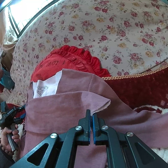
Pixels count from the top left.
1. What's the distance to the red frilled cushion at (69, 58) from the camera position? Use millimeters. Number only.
241
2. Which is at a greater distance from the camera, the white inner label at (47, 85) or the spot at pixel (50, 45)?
spot at pixel (50, 45)
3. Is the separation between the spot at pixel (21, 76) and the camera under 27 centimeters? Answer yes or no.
no
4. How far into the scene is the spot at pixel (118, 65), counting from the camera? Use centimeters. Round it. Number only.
24
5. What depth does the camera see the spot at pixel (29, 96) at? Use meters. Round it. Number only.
0.27
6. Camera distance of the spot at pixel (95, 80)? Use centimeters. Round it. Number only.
19
